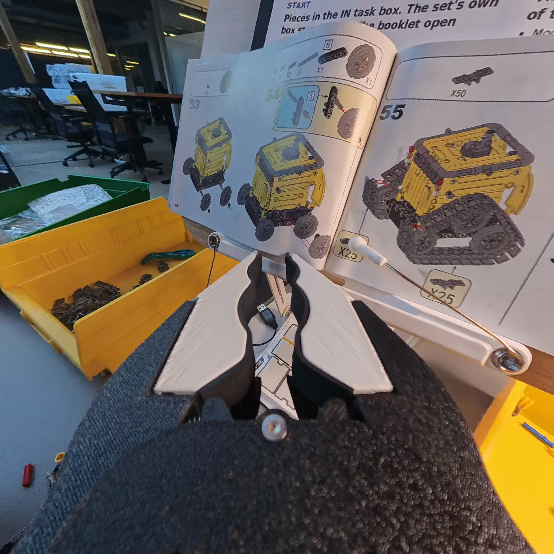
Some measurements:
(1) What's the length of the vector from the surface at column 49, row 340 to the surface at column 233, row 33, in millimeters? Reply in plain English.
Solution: The real-world distance between the surface at column 49, row 340 and the surface at column 233, row 33 is approximately 353 mm.
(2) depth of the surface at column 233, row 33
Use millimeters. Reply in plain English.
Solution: The depth of the surface at column 233, row 33 is 180 mm.
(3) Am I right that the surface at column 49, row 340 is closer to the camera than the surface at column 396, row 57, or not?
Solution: nope
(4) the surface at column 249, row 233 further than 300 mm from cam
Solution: nope
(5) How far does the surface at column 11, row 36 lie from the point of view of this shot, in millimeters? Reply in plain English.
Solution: From the viewpoint of this photo, the surface at column 11, row 36 is 4303 mm away.
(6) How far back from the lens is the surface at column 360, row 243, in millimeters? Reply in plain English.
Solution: Measured from the camera, the surface at column 360, row 243 is 140 mm away.
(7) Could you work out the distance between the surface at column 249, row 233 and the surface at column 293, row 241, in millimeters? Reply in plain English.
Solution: The straight-line distance between the surface at column 249, row 233 and the surface at column 293, row 241 is 37 mm.
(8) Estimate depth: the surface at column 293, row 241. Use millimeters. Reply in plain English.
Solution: Measured from the camera, the surface at column 293, row 241 is 150 mm away.
